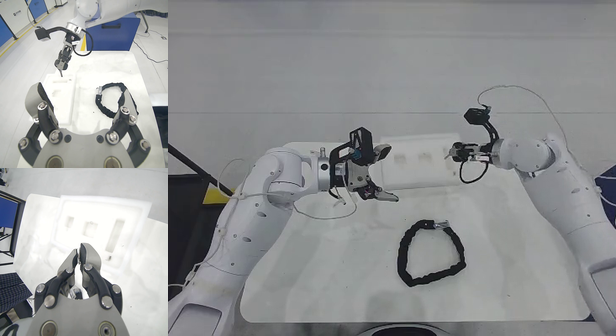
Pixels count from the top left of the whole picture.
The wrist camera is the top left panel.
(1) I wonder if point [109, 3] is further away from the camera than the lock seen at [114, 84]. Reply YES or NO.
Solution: NO.
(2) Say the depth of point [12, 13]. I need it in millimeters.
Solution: 2295 millimeters.
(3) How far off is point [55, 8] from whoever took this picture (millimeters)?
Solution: 4485 millimeters.
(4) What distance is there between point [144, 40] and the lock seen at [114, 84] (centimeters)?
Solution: 214.4 centimeters.
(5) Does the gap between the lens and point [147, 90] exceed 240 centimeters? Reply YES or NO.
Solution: NO.
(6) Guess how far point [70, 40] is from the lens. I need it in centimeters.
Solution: 28.5 centimeters.
